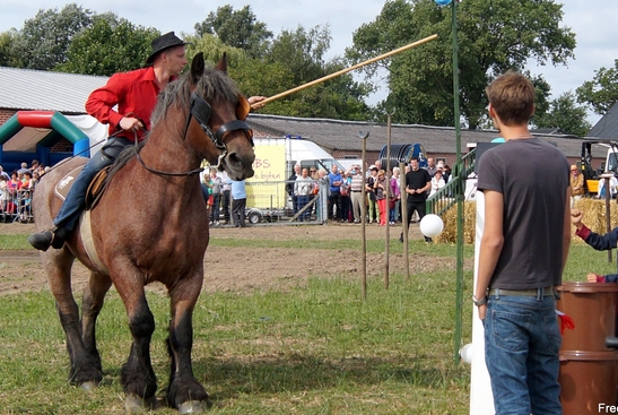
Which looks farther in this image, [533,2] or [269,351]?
[533,2]

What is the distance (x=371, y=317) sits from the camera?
983 cm

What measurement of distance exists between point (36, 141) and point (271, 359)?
31207mm

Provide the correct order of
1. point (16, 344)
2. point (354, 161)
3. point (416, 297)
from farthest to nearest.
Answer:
1. point (354, 161)
2. point (416, 297)
3. point (16, 344)

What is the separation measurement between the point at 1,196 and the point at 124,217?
2412 cm

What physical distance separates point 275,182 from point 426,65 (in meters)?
44.4

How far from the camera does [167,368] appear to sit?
7612mm

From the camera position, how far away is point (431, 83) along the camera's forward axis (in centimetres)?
7315

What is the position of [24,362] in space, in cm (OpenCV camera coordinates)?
(-252, 137, 775)

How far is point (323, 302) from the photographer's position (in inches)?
427

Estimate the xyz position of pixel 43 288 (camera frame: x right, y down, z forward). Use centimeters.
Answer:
(-379, 116, 1250)

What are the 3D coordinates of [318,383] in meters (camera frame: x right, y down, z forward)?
(0.07, 1.39, 6.88)

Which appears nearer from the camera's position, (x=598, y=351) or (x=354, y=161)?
(x=598, y=351)

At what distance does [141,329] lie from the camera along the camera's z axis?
20.7 feet

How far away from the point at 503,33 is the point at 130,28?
31.0 metres

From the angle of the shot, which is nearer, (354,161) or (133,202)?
(133,202)

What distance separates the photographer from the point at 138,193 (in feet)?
21.0

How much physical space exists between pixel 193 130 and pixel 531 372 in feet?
10.0

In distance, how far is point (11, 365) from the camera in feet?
24.7

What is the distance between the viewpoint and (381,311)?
10162 mm

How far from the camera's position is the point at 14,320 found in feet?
32.5

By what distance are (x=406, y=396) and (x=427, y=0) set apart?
72.4m

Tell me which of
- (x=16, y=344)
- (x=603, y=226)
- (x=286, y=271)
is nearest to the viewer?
(x=16, y=344)
